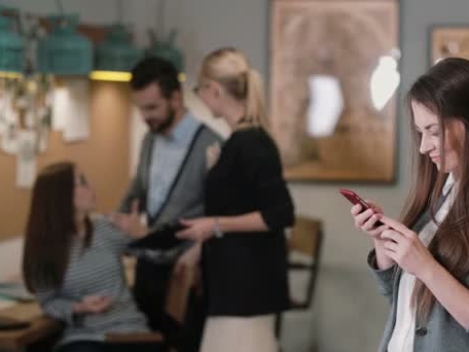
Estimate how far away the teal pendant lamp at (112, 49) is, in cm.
470.7
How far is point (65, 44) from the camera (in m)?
4.145
